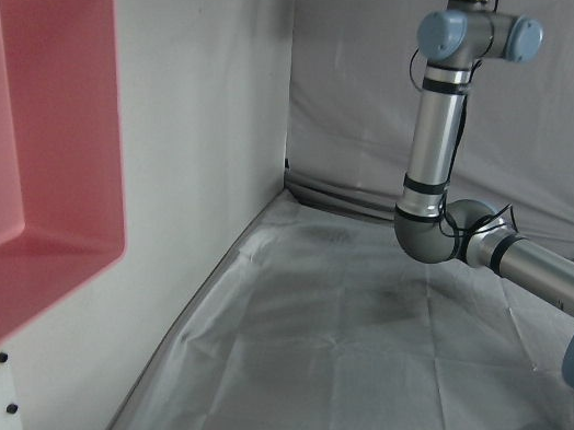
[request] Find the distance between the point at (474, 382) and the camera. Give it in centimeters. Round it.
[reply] Approximately 87 centimeters.
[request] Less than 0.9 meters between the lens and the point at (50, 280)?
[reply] Yes.
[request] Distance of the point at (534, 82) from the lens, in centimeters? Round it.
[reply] Estimated at 125 centimeters.
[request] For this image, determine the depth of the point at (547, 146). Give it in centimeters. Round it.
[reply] About 128 centimeters from the camera.
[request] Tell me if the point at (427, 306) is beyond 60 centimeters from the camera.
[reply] Yes.
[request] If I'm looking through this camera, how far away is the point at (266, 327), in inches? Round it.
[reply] About 38 inches from the camera.
